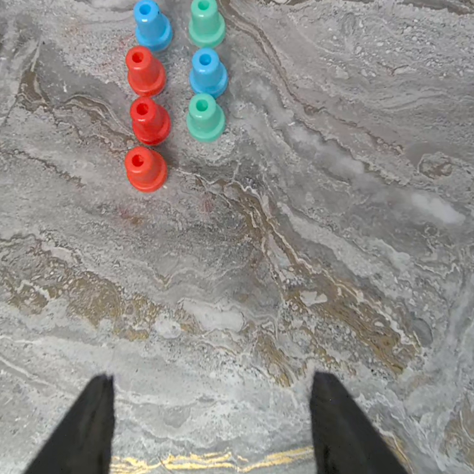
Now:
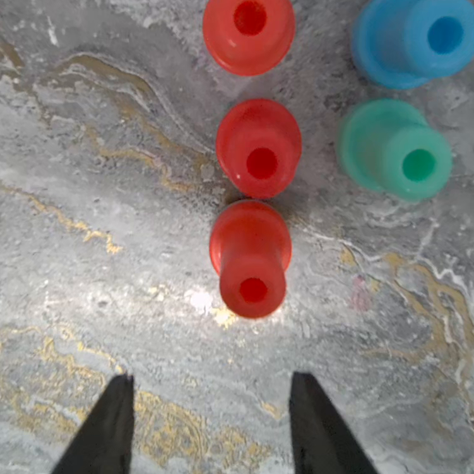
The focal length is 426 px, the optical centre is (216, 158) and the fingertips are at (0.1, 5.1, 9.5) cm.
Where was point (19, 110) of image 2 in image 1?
[44, 120]
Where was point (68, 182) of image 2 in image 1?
[62, 153]
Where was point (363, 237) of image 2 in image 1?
[205, 171]
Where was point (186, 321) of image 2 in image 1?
[116, 225]
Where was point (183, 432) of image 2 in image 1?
[109, 299]
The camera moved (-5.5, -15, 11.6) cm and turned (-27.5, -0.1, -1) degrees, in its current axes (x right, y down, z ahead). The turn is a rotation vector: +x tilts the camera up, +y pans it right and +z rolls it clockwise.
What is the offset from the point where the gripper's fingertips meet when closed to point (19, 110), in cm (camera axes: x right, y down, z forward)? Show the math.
Match in image 1: (44, 120)
Lens distortion: small
With the camera's turn undone = (44, 120) rotated by (27.5, 0.1, 1) degrees = (16, -118)
Disparity in y = -118 − 110 = -228 px
Pixels from centre = -118 − 158 = -276 px
Depth = (focal length × move down − pixels from centre × move ahead) ÷ disparity = (426 × (-15) − (-276) × 11.6) ÷ (-228) = (-6390 − (-3201.6)) ÷ (-228) = -3188.4 ÷ (-228) = 14.0 cm
Right of the camera = (x − centre x) × depth ÷ focal length = (19 − 216) × 14.0 ÷ 426 = -6.5 cm
Down from the camera = (y − centre y) × depth ÷ focal length = (110 − 158) × 14.0 ÷ 426 = -1.6 cm
From the fingertips = (right, down, depth) − fingertips = (-6.5, -1.6, 14.0) − (0.1, 5.1, 9.5) = (-6.6, -6.7, 4.5) cm
Between the fingers? no
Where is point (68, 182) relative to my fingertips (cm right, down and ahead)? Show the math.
Match in image 1: (62, 153)
Lens distortion: small
With the camera's turn undone = (62, 153) rotated by (27.5, 0.1, 1) degrees = (44, -73)
Disparity in y = -73 − 182 = -255 px
Pixels from centre = -73 − 158 = -231 px
Depth = (focal length × move down − pixels from centre × move ahead) ÷ disparity = (426 × (-15) − (-231) × 11.6) ÷ (-255) = (-6390 − (-2679.6)) ÷ (-255) = -3710.4 ÷ (-255) = 14.6 cm
Right of the camera = (x − centre x) × depth ÷ focal length = (68 − 216) × 14.6 ÷ 426 = -5.1 cm
Down from the camera = (y − centre y) × depth ÷ focal length = (182 − 158) × 14.6 ÷ 426 = 0.8 cm
From the fingertips = (right, down, depth) − fingertips = (-5.1, 0.8, 14.6) − (0.1, 5.1, 9.5) = (-5.2, -4.3, 5.1) cm
Between the fingers? no
